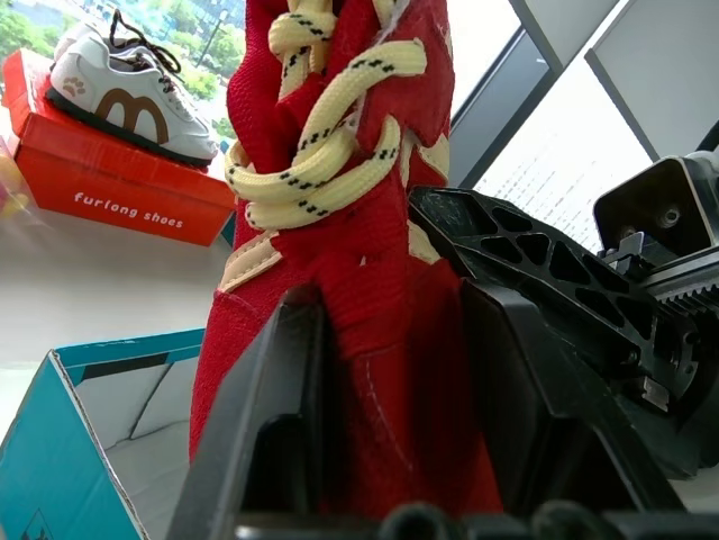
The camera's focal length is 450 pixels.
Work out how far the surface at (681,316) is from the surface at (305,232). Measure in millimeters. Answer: 96 millimeters
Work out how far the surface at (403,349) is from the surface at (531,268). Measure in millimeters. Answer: 44 millimeters
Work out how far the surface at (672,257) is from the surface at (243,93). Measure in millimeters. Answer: 131 millimeters
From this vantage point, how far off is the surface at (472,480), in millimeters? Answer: 83 millimeters
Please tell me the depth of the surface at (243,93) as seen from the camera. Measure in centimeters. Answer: 8.3 centimeters
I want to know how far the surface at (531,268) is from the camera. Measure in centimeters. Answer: 10.3 centimeters
